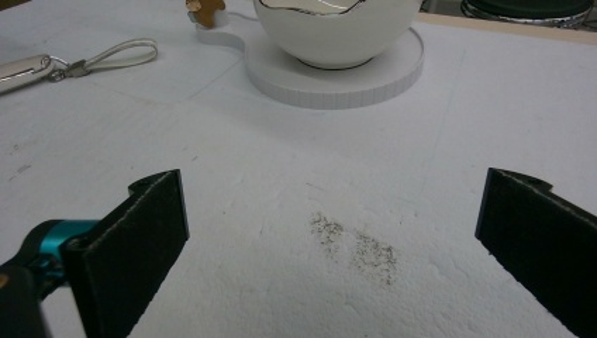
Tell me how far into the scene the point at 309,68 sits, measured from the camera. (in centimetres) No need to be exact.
27 centimetres
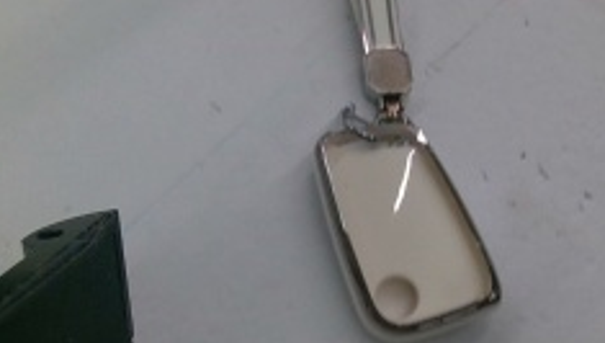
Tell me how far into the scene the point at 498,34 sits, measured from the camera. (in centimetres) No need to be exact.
22 centimetres
